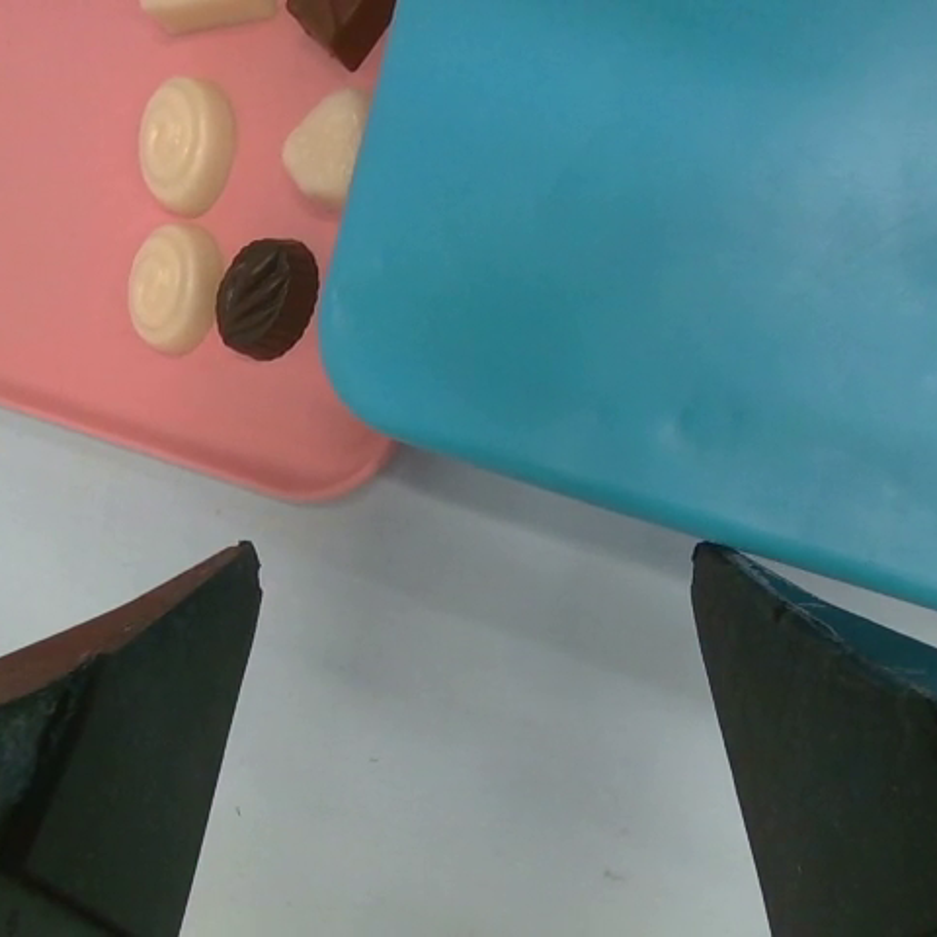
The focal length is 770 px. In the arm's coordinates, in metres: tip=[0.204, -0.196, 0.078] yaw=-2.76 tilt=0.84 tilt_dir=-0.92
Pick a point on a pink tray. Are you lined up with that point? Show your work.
Pink tray: pixel (2, 209)
Spot straight below the gripper: (544, 519)
Error right in the picture ≈ -0.179 m
Error up in the picture ≈ 0.098 m
Picture right, in the arm's axes = (cos(yaw), sin(yaw)) = (cos(-2.76), sin(-2.76)) = (-0.928, -0.372)
Picture up, in the arm's axes = (-sin(yaw), cos(yaw)) = (0.372, -0.928)
Move = error right × picture right + error up × picture up = -0.179 × (-0.928, -0.372) + 0.098 × (0.372, -0.928) = (0.203, -0.024) m
New position = tip + move = (0.204, -0.196) + (0.203, -0.024) = (0.407, -0.220) m
Length of the move = √(0.203² + (-0.024)²) = 0.204 m
Lined up (within 0.02 m)? 0.204 ≥ 0.02, so no
